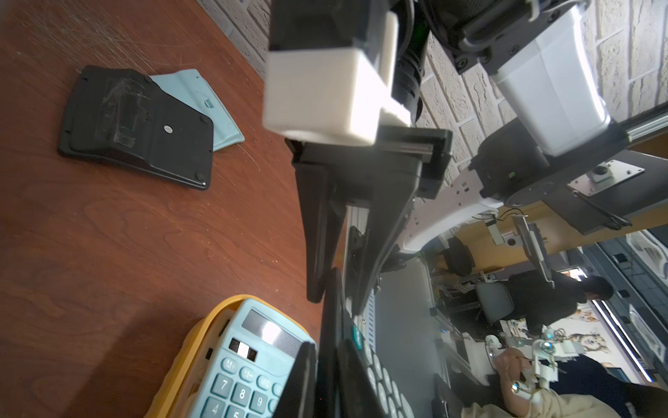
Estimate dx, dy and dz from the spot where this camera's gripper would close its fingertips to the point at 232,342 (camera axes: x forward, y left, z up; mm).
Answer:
(133, 94, -65)

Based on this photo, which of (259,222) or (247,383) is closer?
(247,383)

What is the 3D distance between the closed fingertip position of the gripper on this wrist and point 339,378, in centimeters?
2.2

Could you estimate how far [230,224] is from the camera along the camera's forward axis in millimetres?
355

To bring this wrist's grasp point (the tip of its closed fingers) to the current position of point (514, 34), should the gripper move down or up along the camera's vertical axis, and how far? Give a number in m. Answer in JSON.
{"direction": "up", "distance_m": 0.183}

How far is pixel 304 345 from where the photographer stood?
8.7 centimetres

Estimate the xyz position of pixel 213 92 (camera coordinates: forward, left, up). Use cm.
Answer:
(40.6, 20.0, 20.1)

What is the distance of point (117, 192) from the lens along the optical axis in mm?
261

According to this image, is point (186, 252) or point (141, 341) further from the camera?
point (186, 252)

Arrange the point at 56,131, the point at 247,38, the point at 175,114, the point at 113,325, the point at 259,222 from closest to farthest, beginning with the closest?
the point at 113,325
the point at 56,131
the point at 175,114
the point at 259,222
the point at 247,38

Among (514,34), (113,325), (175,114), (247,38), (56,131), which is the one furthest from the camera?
(247,38)

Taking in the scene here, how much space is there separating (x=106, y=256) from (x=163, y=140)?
5.32 inches

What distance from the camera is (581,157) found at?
27.3cm

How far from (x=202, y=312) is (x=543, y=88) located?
424mm

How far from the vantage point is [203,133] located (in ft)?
1.10

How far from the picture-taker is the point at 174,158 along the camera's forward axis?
0.951ft

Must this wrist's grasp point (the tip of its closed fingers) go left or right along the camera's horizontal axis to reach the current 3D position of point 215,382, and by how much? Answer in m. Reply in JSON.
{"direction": "left", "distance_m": 0.100}

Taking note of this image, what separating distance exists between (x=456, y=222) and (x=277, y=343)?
35.4 cm

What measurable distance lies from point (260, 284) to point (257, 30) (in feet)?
1.80

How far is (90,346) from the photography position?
204 millimetres

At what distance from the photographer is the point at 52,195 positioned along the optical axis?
0.22 meters

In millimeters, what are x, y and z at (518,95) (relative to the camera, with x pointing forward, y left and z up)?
(226, -184, 109)

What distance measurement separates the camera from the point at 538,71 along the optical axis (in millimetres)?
211

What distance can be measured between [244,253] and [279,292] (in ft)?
0.27

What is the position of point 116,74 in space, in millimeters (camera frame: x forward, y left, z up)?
(275, 250, 157)

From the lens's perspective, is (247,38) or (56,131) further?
(247,38)

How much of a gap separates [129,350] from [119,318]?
0.098 feet
